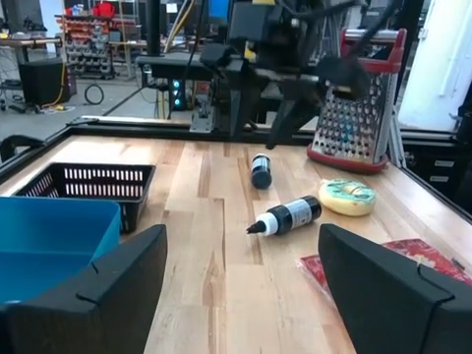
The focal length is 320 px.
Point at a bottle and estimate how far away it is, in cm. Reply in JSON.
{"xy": [290, 215], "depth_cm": 40.8}
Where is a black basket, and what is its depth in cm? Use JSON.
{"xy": [89, 181], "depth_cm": 46.9}
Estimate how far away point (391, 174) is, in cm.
62.9
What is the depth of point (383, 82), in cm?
57.2
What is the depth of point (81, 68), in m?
4.888
